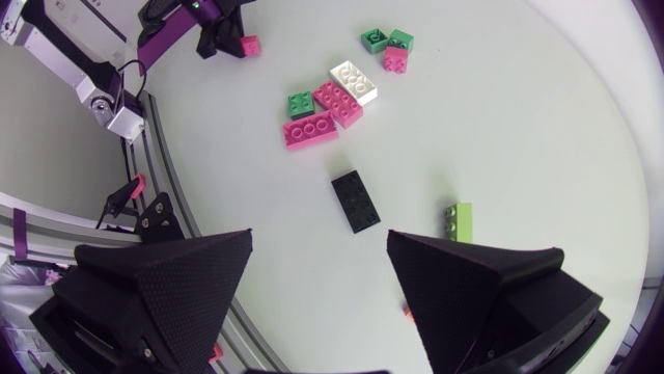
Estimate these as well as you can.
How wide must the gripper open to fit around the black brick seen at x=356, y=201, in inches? approx. 1.3 inches
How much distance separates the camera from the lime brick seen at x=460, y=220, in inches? approx. 8.3 inches
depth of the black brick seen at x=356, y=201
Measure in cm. approx. 25.0 centimeters
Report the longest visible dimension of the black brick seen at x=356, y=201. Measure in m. approx. 0.063 meters
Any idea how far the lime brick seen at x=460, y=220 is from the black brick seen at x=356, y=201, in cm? approx. 11.4 centimeters
